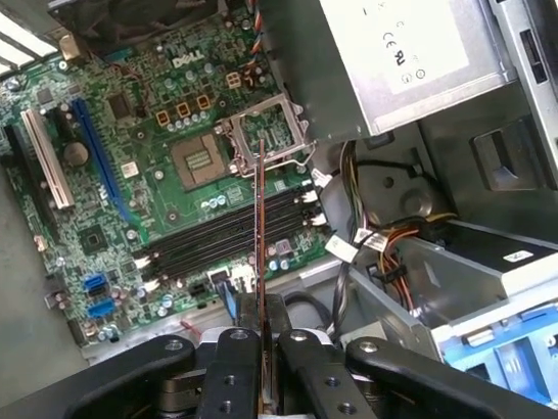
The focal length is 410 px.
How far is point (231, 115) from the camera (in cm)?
34.0
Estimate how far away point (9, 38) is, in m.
0.29
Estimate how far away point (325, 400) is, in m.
0.08
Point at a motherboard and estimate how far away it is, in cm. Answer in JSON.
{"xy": [127, 151], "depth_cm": 34.6}
